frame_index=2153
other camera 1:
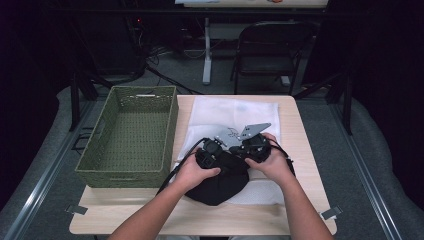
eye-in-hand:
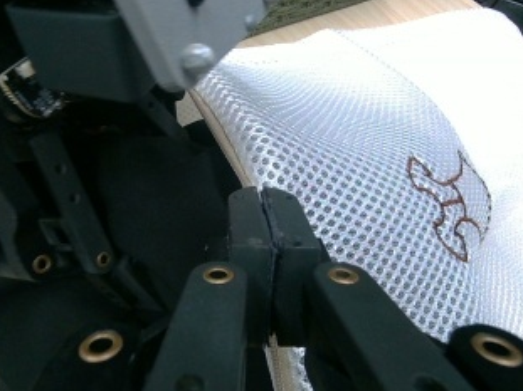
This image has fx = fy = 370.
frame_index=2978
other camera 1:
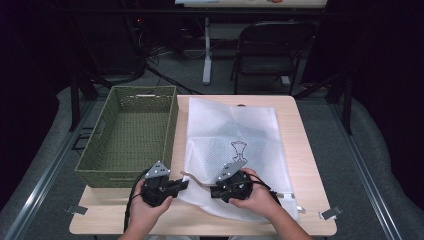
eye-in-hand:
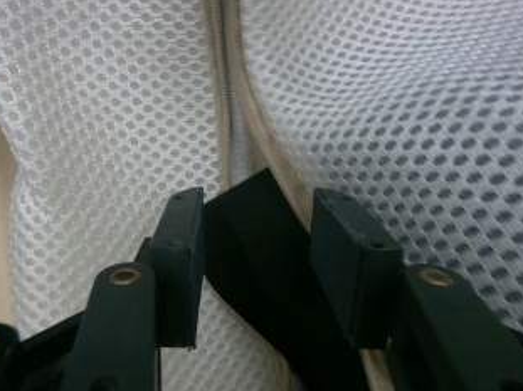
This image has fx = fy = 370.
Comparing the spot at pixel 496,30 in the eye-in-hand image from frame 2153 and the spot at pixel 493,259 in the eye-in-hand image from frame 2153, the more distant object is the spot at pixel 496,30 in the eye-in-hand image from frame 2153.
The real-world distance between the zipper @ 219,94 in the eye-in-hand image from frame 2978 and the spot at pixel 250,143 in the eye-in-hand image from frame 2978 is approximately 0.025 metres.
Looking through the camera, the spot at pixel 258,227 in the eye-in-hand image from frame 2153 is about 0.108 metres away.
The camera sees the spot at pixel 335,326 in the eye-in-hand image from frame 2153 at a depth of 0.078 metres.
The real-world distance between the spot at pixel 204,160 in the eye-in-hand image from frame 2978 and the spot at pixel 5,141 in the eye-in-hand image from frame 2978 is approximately 0.106 metres.
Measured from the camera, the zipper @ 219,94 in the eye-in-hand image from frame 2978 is 0.149 metres away.
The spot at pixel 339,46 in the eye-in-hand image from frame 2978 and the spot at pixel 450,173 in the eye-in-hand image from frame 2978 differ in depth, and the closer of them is the spot at pixel 450,173 in the eye-in-hand image from frame 2978.
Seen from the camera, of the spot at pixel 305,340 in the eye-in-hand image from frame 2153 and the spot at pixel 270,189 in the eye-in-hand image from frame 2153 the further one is the spot at pixel 270,189 in the eye-in-hand image from frame 2153.
